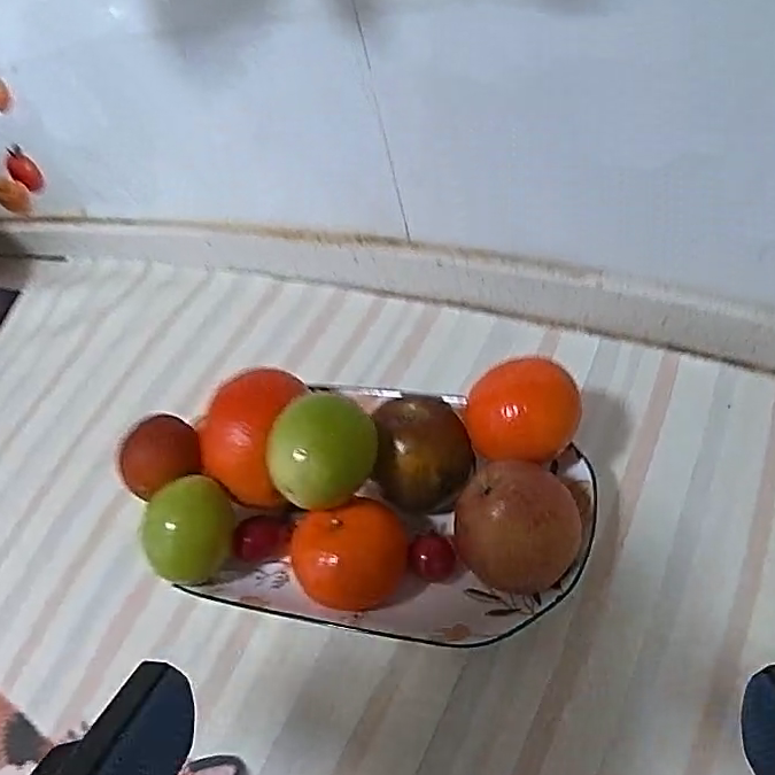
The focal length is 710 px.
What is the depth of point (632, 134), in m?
0.374
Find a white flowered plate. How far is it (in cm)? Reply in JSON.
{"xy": [454, 612], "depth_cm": 38.1}
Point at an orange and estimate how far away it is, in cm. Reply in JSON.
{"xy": [524, 410], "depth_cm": 37.5}
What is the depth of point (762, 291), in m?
0.428
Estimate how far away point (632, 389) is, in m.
0.468
